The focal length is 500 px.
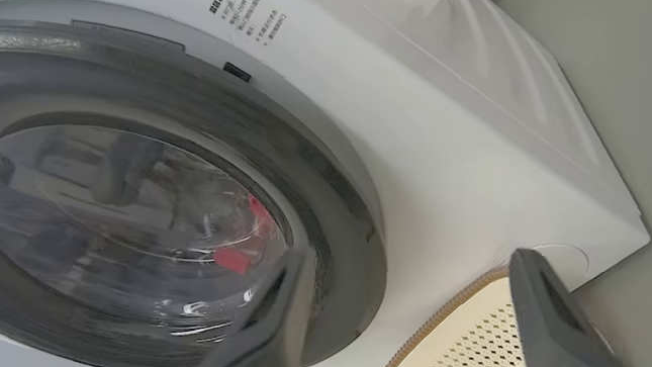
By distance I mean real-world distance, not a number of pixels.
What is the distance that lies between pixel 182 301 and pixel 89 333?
11.0 cm

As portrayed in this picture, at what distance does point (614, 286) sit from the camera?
1.739 ft

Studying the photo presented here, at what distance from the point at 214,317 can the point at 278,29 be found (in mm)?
380

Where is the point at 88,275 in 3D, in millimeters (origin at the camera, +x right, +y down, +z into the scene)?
(-275, 109, 614)

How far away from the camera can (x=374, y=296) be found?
1.638 ft

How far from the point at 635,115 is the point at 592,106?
0.08 meters

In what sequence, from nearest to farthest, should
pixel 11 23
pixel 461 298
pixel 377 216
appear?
1. pixel 11 23
2. pixel 377 216
3. pixel 461 298

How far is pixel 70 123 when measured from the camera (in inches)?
16.40

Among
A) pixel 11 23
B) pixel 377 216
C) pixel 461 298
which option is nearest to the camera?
pixel 11 23

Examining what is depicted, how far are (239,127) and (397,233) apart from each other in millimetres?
203

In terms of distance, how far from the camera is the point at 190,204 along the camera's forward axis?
1.896 feet

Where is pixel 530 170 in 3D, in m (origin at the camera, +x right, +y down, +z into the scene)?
(0.185, -0.012, 0.435)

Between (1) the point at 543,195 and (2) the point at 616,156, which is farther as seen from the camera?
(2) the point at 616,156

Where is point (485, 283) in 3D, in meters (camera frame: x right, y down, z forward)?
(0.176, 0.111, 0.528)

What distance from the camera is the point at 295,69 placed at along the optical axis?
0.39m

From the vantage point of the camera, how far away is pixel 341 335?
545 mm

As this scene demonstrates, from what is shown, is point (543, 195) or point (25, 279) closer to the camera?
point (543, 195)

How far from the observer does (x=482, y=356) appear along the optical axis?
1.940ft

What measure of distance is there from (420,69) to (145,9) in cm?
20.1

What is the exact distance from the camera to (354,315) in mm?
520

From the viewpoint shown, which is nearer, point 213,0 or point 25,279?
point 213,0

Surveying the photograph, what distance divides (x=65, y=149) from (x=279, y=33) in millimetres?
240

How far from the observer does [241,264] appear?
628mm
